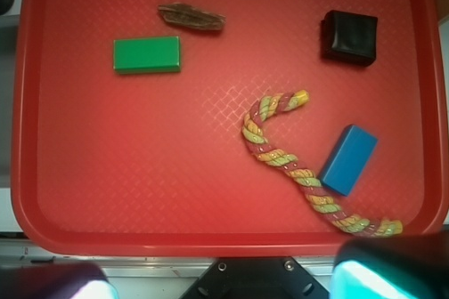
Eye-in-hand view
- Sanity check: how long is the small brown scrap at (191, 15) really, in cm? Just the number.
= 6.4
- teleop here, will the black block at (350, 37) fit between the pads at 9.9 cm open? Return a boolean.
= true
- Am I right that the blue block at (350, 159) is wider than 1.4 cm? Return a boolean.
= true
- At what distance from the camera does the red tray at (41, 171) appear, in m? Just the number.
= 0.265
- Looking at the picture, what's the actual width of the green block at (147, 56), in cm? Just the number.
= 3.2
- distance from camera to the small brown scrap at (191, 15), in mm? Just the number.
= 270
